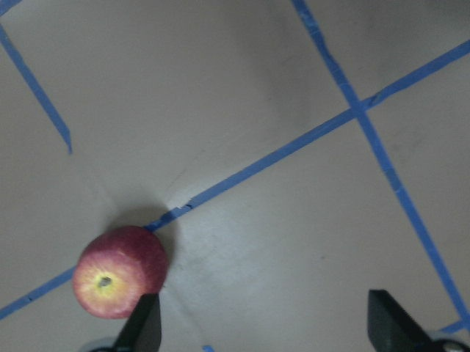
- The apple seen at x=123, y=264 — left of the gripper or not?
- yes
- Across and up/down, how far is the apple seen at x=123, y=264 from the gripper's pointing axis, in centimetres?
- You'd move 10.6 cm to the left and 2.9 cm down.
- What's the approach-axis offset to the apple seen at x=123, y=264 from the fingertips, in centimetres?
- I'd say 11.9 cm.
